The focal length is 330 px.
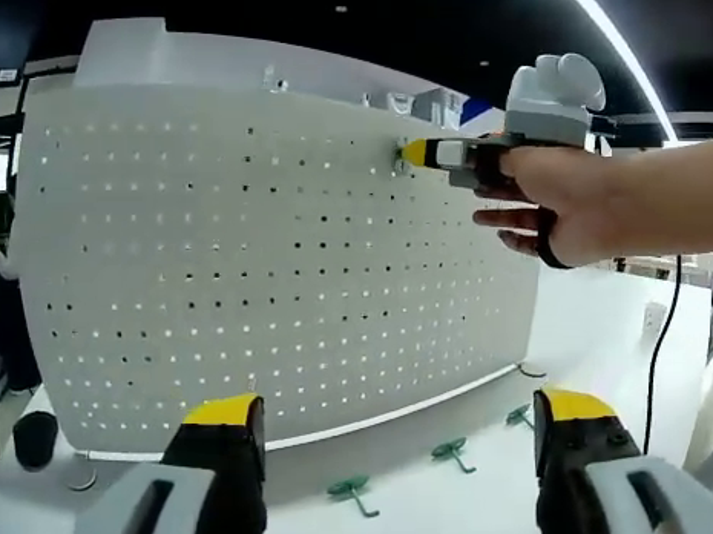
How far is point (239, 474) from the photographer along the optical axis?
0.224ft

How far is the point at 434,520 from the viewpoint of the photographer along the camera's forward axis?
8.87 inches

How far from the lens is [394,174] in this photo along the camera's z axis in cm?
33.8

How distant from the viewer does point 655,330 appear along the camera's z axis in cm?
55.4

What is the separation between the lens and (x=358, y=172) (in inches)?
12.53

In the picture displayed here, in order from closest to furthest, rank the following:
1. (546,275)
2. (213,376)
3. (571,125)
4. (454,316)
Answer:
(571,125)
(213,376)
(454,316)
(546,275)

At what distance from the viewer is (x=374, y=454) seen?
32.7 centimetres

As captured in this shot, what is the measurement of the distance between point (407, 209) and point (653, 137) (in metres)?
5.721

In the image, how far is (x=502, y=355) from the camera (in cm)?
49.7

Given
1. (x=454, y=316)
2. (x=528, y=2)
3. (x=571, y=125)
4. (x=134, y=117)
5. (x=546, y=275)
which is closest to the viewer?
(x=571, y=125)

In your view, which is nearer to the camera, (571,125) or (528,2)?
(571,125)

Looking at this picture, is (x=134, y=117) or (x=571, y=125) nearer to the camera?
(x=571, y=125)

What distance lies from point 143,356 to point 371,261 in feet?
0.839

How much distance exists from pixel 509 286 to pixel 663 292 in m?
1.229

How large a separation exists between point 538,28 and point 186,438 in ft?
10.842

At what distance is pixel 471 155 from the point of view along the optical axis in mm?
229

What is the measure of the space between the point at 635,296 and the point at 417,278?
1.175m

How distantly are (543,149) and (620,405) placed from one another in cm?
43.9

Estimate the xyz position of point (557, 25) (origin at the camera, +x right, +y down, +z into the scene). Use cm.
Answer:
(170.5, -212.5, 184.3)

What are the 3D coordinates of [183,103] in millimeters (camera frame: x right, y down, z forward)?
(-156, -137, 228)

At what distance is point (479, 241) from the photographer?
416 mm

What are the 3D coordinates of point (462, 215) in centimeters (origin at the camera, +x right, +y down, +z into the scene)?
(13.4, -6.5, 39.3)
